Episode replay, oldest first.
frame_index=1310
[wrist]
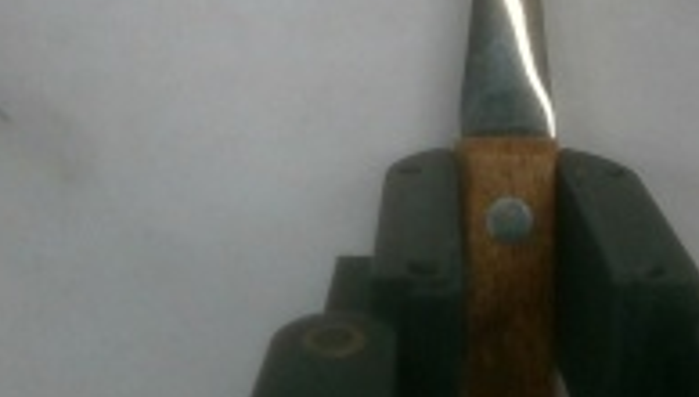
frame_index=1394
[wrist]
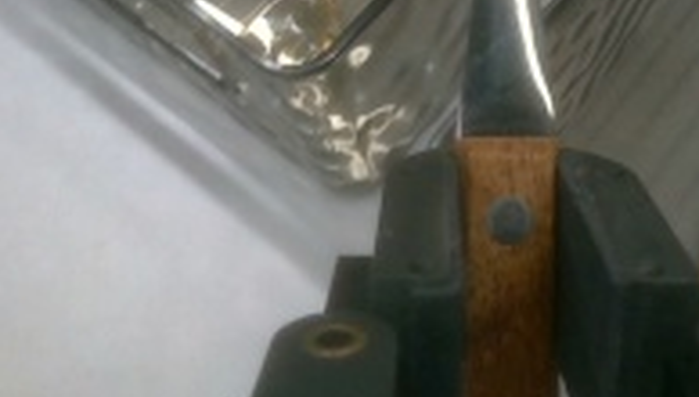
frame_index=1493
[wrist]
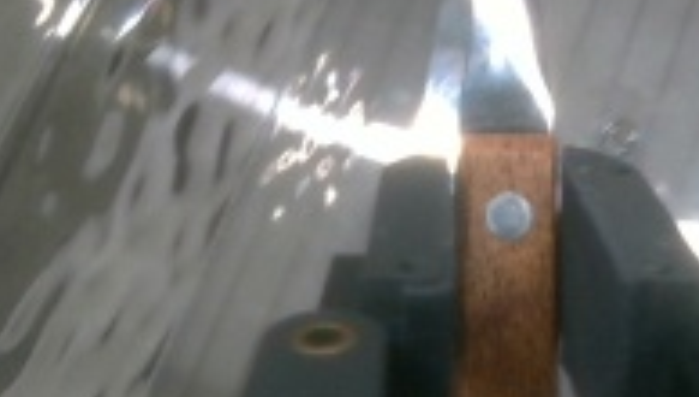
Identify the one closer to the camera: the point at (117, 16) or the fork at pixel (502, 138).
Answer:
Closer: the fork at pixel (502, 138)
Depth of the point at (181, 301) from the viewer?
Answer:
Approximately 0.174 meters.
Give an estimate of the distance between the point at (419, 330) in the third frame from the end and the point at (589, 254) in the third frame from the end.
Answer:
Estimated: 0.019 meters.
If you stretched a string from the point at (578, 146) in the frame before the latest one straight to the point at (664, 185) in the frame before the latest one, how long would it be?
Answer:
Straight line: 0.026 meters.
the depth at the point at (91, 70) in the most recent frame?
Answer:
It's about 0.169 meters away.
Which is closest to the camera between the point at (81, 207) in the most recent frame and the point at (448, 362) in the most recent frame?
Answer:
The point at (448, 362) in the most recent frame, it seems.
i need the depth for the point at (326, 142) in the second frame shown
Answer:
I'd say 0.198 meters.
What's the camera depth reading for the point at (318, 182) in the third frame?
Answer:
Maybe 0.175 meters.
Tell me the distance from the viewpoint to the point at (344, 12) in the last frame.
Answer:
Depth: 0.181 meters.
